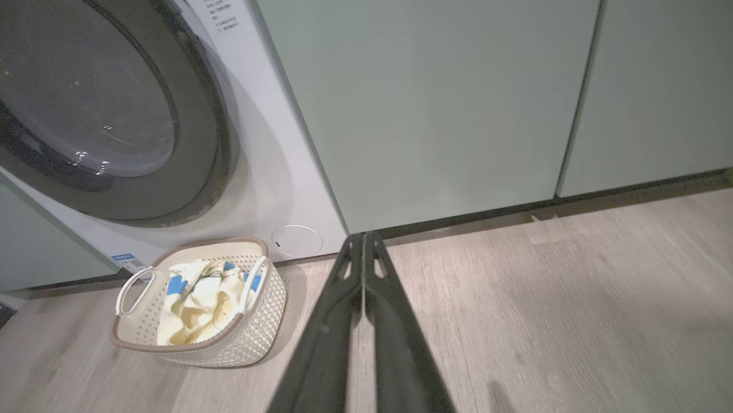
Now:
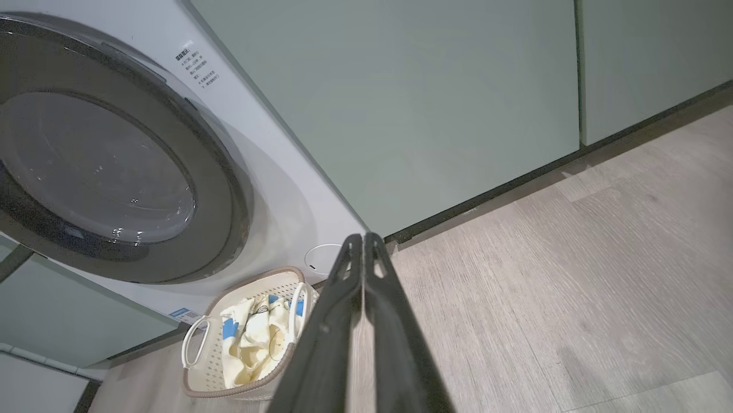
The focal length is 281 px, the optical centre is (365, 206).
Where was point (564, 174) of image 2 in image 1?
[533, 218]
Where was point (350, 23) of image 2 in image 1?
[386, 17]
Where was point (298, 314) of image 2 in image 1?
[252, 288]
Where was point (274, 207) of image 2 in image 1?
[256, 175]
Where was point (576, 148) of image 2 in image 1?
[550, 197]
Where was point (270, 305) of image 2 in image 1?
[225, 272]
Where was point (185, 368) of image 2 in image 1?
[118, 316]
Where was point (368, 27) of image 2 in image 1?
[401, 27]
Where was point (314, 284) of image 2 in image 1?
[275, 262]
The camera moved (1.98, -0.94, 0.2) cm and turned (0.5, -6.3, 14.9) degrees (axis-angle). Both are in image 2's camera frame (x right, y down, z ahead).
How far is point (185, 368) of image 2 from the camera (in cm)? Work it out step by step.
Same point in image 1: (118, 316)
Lens distortion: too large to triangulate
Depth ≈ 54.4 cm
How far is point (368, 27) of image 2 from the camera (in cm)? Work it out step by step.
Same point in image 1: (401, 27)
Lens distortion: small
Corrected for the turn = (401, 27) rotated by (-0.5, 6.3, -14.9) degrees = (385, 21)
Disparity in x = 385 - 368 = 17 px
Pixels from centre = 385 - 365 = 20 px
Depth = (focal length × move right - pixels from centre × move ahead) / disparity = (281 × 1.98 - 20 × 0.2) / 17 = (556.38 - 4) / 17 = 552.38 / 17 = 32.5 cm
